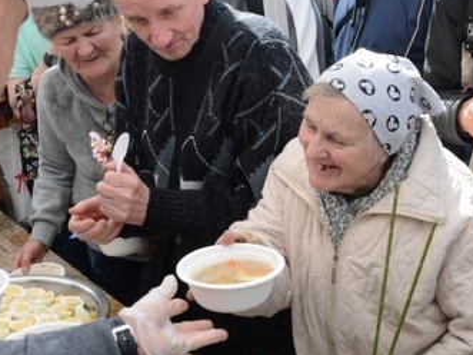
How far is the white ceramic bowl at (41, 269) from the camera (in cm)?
297.1
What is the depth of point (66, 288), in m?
2.74
